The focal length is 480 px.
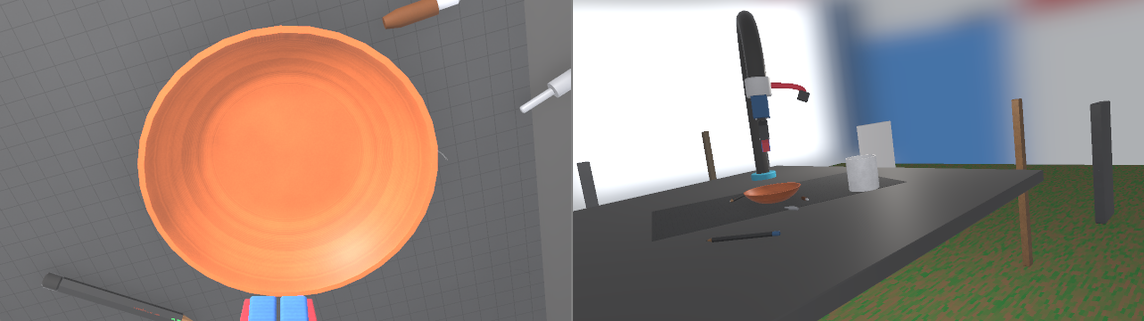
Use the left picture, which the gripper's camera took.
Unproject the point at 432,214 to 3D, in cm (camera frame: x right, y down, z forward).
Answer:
(8.7, 3.2, 28.5)

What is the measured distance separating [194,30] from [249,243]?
11.9 cm

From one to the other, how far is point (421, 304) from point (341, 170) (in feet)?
0.374

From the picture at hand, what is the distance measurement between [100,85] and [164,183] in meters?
0.060

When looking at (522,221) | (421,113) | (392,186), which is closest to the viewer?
(421,113)

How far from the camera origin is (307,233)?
277mm

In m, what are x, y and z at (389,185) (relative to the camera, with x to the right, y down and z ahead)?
(0.056, 0.013, 0.259)

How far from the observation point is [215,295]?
0.304 m

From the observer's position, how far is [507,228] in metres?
0.290

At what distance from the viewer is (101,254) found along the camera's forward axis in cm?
28.9

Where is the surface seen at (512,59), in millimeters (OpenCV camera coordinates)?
(116, -52, 248)

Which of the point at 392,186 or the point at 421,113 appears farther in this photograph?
the point at 392,186

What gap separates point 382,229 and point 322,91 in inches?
3.22

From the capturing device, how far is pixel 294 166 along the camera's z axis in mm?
265

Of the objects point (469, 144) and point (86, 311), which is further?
point (86, 311)

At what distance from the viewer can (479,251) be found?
0.296 meters

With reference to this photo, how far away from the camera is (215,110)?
0.810 feet

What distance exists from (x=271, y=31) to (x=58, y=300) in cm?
21.9

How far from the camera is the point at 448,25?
0.787 feet

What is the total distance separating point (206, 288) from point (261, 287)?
5.2cm

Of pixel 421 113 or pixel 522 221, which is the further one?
pixel 522 221

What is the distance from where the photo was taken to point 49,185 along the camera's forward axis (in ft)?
0.884

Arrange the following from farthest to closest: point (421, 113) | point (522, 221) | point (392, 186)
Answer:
point (522, 221)
point (392, 186)
point (421, 113)
